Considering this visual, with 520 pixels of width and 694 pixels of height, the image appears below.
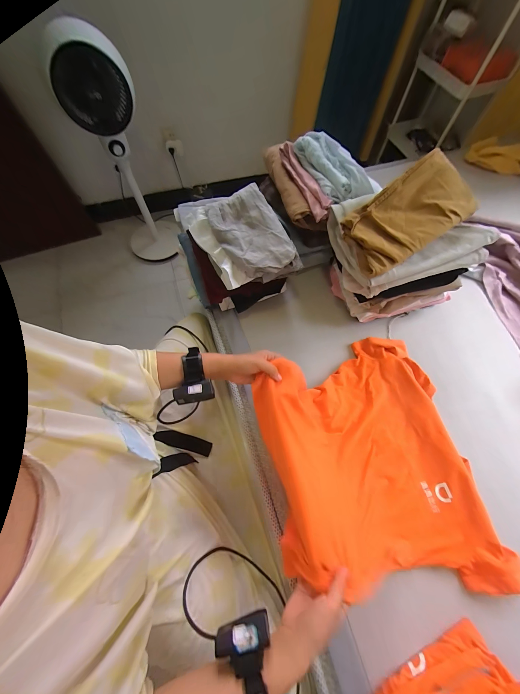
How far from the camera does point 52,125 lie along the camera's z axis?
97.8 cm

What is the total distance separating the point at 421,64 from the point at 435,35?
0.299ft

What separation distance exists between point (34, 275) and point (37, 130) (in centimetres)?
66.7

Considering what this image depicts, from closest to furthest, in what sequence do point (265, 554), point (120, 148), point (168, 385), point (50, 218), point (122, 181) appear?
point (168, 385), point (265, 554), point (120, 148), point (122, 181), point (50, 218)

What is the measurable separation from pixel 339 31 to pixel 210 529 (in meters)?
1.882

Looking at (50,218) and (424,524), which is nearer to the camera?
(424,524)

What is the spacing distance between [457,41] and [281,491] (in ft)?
5.716

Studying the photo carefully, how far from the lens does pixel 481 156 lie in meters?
0.940

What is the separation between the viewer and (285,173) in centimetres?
64.5

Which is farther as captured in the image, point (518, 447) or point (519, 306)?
point (519, 306)

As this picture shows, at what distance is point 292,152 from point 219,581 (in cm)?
94.8

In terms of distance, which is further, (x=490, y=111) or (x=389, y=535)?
(x=490, y=111)

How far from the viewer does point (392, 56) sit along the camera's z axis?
1190mm

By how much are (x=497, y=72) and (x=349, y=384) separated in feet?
4.799

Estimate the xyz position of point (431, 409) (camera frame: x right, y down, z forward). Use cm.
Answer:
(38.9, 14.2, 55.5)

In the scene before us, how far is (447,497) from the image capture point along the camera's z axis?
0.501m

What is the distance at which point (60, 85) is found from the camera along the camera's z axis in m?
0.815

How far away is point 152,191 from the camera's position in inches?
63.47

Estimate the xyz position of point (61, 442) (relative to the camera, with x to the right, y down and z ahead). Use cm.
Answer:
(-19.8, 9.5, 24.4)

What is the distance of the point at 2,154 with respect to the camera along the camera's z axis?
119.4 centimetres

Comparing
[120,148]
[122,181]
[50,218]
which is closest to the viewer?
[120,148]

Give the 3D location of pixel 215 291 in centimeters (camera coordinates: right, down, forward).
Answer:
(-10.8, -13.3, 59.1)

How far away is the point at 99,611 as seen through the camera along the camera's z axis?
0.755 ft
